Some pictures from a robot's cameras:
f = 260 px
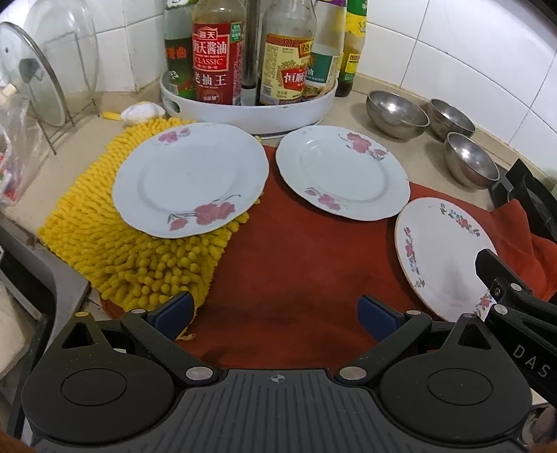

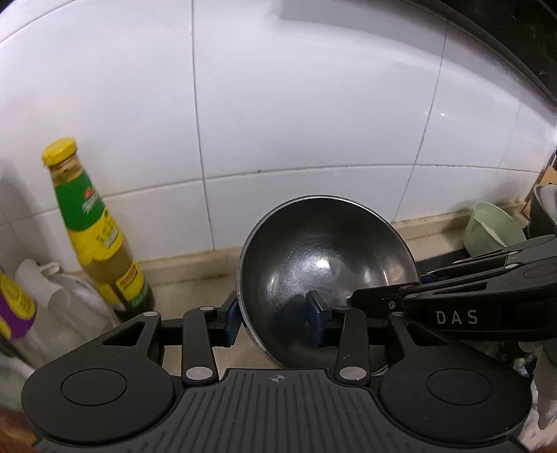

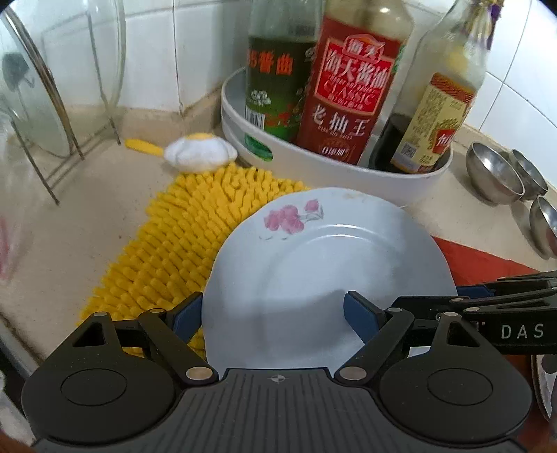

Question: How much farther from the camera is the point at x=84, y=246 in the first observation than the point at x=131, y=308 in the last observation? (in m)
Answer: 0.063 metres

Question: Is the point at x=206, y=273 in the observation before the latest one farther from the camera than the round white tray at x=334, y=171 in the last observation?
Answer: yes

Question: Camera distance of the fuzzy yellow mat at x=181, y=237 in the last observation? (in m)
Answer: around 0.196 metres

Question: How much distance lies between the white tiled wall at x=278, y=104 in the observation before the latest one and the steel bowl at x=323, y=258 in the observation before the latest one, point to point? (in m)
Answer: around 0.191 metres

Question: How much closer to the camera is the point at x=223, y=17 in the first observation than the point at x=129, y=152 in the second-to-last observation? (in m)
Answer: 0.053 metres

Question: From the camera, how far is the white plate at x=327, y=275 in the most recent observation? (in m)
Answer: around 0.156 metres

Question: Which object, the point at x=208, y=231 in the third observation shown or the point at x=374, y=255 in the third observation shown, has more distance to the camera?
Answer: the point at x=208, y=231 in the third observation shown

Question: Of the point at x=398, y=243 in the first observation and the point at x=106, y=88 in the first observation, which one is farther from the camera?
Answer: the point at x=106, y=88 in the first observation

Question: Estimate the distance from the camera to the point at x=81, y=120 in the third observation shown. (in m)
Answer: around 0.217 metres

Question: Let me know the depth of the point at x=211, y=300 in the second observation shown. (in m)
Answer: around 0.373 metres

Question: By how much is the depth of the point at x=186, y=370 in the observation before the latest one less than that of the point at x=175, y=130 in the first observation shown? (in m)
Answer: 0.242 metres

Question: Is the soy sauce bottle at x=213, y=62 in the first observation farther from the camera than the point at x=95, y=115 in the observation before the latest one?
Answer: yes

